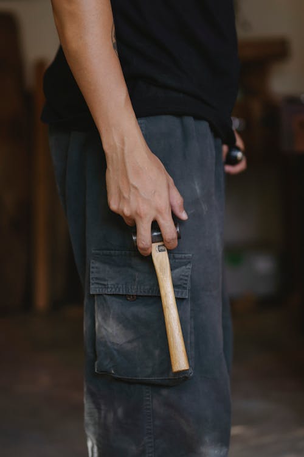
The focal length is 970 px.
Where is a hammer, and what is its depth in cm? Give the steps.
Pixel: (168, 300)
Edge pixels: (154, 224), (181, 370)
Size in pixels = √((181 - 154)² + (370 - 224)²) = 148 px
True size ≈ 21.3 cm
Depth = focal length · true size / size in pixels = 970 · 21.3 / 148 = 139.6 cm
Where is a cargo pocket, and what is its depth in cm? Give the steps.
Pixel: (137, 317)
Edge pixels: (126, 251), (148, 382)
Size in pixels = √((148 - 126)² + (382 - 251)²) = 133 px
True size ≈ 19.7 cm
Depth = focal length · true size / size in pixels = 970 · 19.7 / 133 = 143.7 cm
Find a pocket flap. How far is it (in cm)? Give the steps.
Pixel: (136, 273)
Edge pixels: (90, 272), (190, 275)
Size in pixels = √((190 - 90)² + (275 - 272)²) = 100 px
True size ≈ 14.7 cm
Depth = focal length · true size / size in pixels = 970 · 14.7 / 100 = 142.6 cm
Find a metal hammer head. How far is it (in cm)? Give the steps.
Pixel: (155, 233)
Edge pixels: (132, 236), (179, 230)
Size in pixels = √((179 - 132)² + (236 - 230)²) = 47 px
True size ≈ 6.9 cm
Depth = focal length · true size / size in pixels = 970 · 6.9 / 47 = 142.4 cm
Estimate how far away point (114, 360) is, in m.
1.436
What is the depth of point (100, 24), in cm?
138.2
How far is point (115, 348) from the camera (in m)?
1.441
